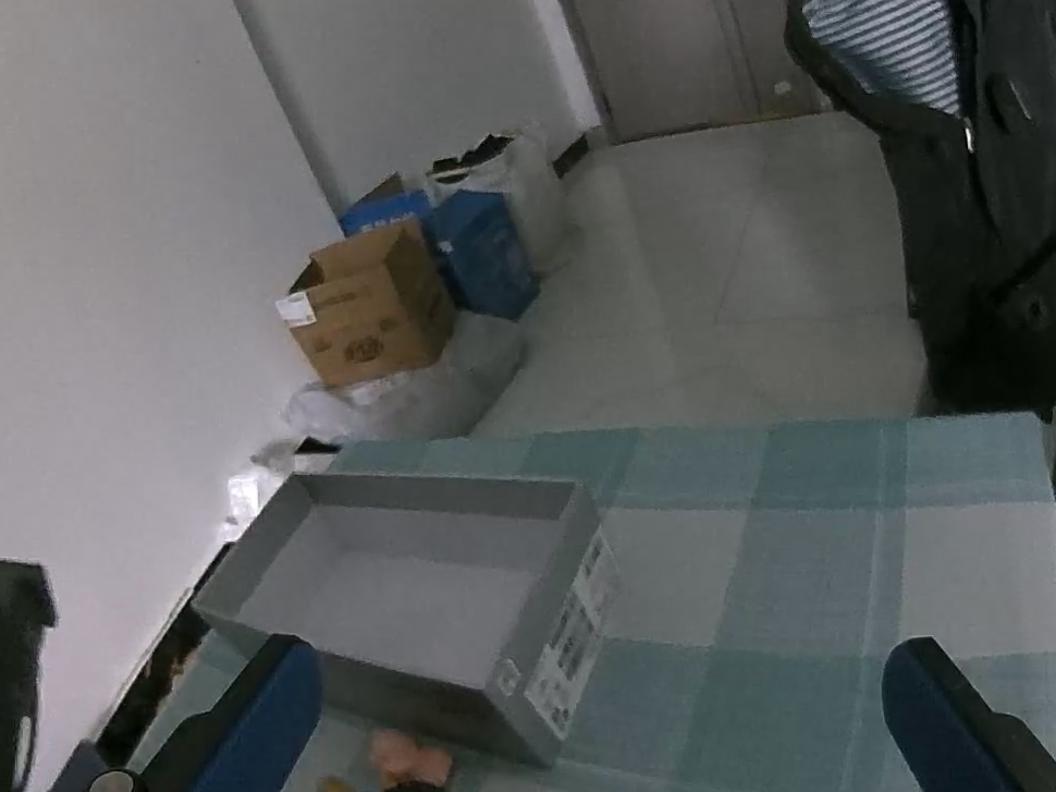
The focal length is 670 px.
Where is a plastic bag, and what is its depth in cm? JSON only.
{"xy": [439, 400], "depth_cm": 114.4}
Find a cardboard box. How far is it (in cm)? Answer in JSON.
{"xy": [367, 312], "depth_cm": 111.0}
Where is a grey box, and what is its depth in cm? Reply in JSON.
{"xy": [452, 601], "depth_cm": 31.4}
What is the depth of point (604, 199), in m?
1.969
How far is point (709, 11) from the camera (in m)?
1.999
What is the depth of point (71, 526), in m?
0.800
